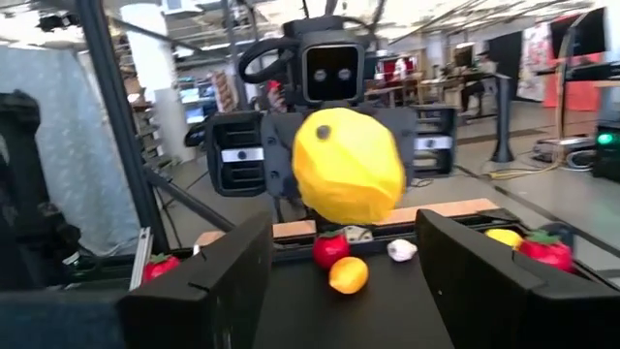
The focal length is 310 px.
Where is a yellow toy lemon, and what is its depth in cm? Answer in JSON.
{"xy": [347, 164], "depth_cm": 13.4}
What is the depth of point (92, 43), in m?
0.558
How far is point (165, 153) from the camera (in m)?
4.943
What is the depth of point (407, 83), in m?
5.017
